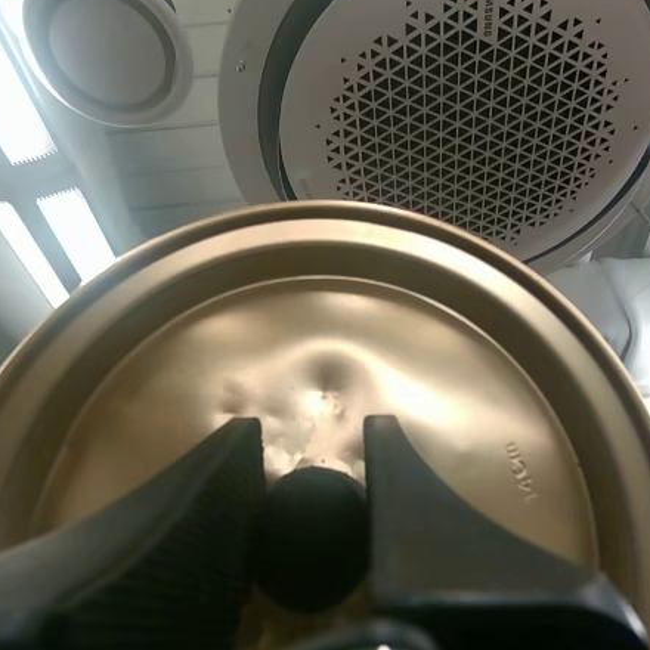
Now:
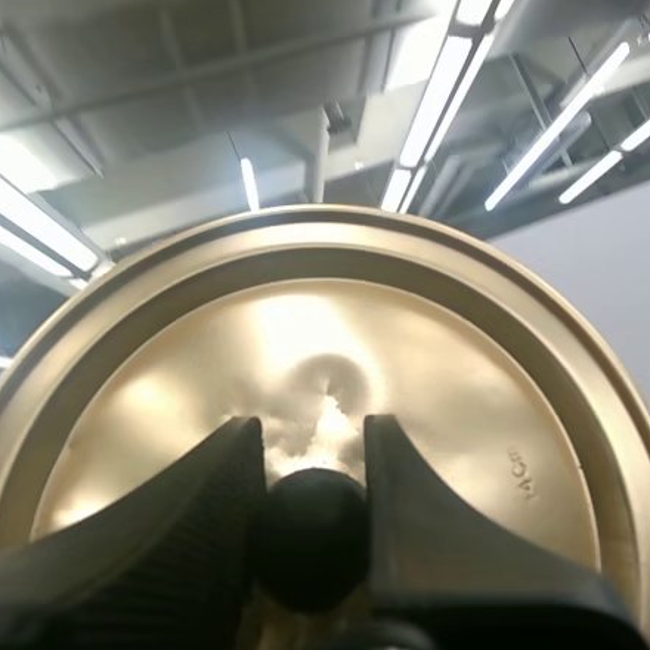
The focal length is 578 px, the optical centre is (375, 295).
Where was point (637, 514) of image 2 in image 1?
moved
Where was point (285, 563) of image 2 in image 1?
moved
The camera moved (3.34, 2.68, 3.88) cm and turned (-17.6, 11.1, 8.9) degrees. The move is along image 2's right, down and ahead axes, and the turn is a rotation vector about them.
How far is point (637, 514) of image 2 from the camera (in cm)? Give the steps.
In image 1: it moved, so can't triangulate
Depth by eye: about 12.8 cm
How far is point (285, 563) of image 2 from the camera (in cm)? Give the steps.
In image 1: it moved, so can't triangulate
Depth by eye: about 11.3 cm
